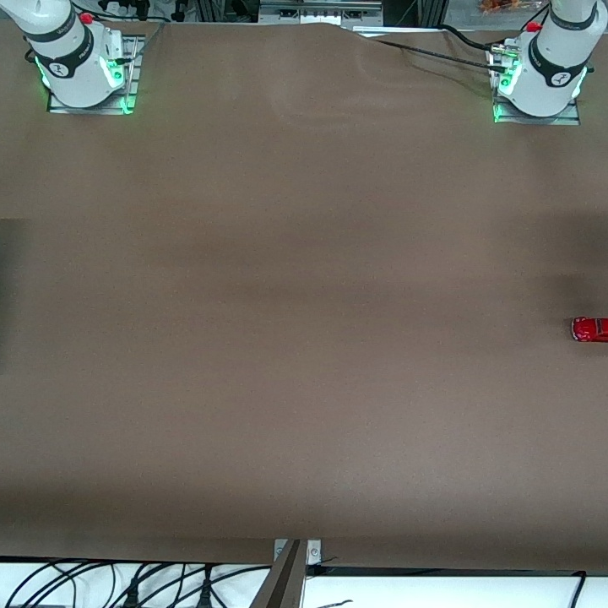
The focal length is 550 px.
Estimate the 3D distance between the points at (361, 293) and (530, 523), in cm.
51.8
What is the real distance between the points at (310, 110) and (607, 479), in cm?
95.8
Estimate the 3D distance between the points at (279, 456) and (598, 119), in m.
1.017
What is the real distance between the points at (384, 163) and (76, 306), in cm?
71.3
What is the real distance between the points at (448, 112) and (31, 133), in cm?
93.8
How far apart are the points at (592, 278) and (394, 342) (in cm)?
43.1
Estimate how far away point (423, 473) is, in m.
1.000
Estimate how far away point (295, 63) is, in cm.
127.8
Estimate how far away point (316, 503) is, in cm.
98.8
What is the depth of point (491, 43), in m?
1.279
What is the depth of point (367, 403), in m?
1.042
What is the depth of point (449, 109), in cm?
124.7
